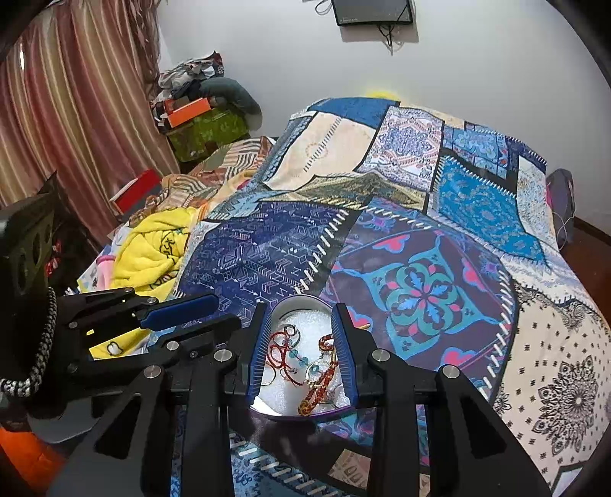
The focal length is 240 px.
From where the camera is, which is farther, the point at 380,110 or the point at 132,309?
the point at 380,110

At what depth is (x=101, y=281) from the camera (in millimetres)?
522

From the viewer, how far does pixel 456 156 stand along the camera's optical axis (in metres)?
0.433

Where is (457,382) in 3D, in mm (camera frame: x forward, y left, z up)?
(56, -53, -43)

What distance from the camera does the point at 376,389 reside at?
2.53 inches

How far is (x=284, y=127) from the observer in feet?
4.994

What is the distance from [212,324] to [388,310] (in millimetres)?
144

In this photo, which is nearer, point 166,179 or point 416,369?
point 416,369

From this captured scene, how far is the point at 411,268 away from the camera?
8.06 inches

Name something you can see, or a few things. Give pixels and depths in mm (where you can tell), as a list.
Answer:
- red cord bracelet (321, 386)
- dish (302, 306): 195 mm

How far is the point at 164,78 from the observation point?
1159 mm

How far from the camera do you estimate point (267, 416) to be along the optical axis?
5.38 inches

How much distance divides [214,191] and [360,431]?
85.3 centimetres

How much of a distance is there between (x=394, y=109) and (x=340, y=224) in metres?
0.539

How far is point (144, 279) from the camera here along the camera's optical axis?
1.344 ft

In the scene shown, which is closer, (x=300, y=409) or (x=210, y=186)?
(x=300, y=409)

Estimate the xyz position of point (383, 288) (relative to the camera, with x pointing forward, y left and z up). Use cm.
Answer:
(20.3, -7.8, -3.2)

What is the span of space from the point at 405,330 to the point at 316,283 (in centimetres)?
9.7
